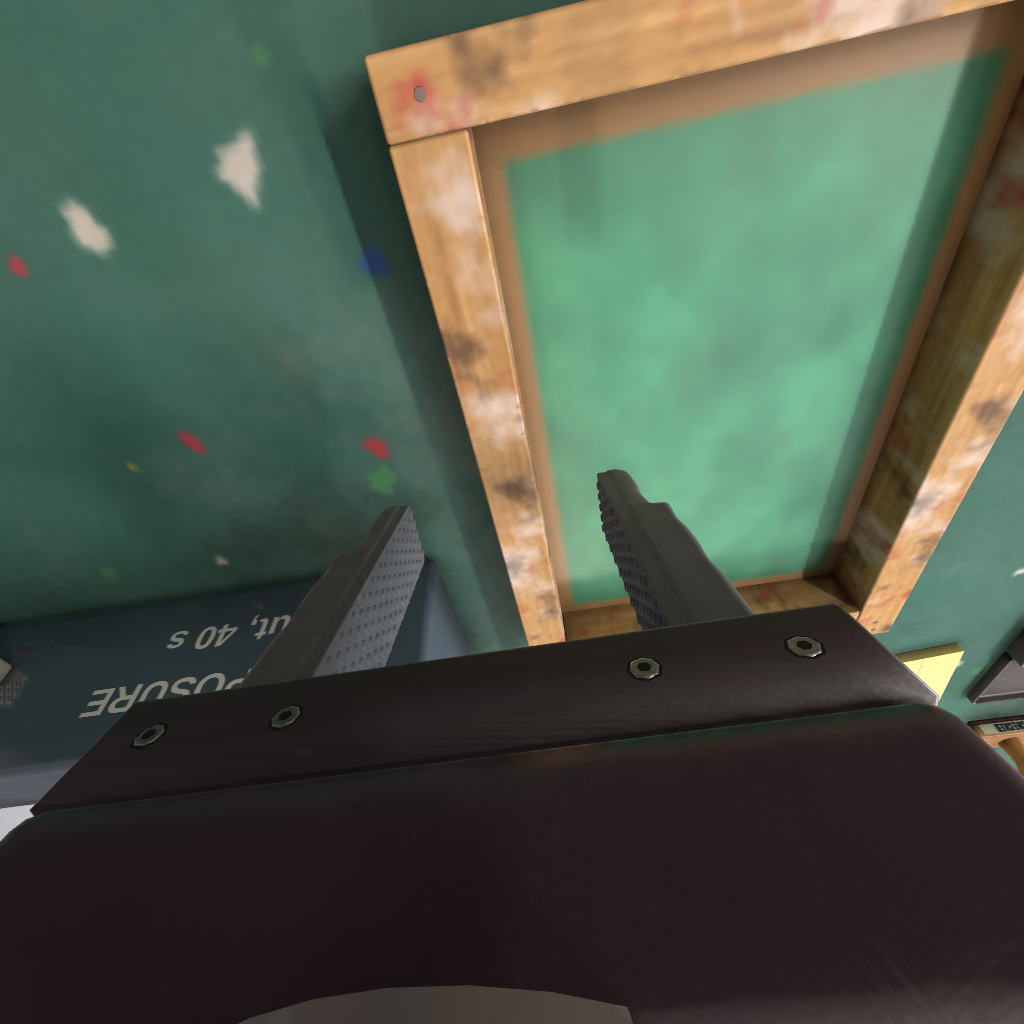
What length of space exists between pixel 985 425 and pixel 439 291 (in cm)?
22.6

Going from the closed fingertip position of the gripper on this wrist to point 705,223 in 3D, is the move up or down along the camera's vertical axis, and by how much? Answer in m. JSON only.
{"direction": "up", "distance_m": 0.106}

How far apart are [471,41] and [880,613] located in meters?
0.331

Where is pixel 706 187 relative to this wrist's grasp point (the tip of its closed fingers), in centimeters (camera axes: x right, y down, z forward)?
(6.9, -11.4, -1.5)

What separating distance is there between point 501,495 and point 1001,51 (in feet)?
0.701

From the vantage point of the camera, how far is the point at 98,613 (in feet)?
0.988

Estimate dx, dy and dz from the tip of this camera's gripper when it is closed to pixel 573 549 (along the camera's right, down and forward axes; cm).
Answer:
(3.7, 1.9, 10.1)

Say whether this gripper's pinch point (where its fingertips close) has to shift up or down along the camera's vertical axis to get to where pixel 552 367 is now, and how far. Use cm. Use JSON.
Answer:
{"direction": "up", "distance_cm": 6.4}

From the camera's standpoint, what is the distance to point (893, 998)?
33 millimetres

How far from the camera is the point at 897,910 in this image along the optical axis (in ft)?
0.121

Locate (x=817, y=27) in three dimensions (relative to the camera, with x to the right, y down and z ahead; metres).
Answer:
(0.076, -0.121, 0.124)

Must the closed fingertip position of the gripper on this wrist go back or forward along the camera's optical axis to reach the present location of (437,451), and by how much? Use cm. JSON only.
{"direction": "forward", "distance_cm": 5.4}

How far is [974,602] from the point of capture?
0.341m

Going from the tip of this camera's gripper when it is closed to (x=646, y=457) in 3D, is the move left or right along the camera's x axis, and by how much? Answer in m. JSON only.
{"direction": "right", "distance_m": 0.068}

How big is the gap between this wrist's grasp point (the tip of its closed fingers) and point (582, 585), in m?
0.138

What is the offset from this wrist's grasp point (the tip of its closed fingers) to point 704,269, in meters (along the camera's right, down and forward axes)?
(0.075, -0.094, 0.003)

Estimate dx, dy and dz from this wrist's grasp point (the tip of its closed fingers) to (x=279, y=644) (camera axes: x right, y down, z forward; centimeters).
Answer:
(-4.9, 2.7, -7.7)

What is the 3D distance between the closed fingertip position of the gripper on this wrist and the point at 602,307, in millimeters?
92

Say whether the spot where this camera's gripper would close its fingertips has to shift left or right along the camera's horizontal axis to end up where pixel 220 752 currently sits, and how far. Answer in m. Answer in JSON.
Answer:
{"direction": "left", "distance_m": 0.037}

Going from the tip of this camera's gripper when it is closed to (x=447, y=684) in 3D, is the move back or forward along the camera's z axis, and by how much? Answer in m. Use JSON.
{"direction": "back", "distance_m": 0.115}
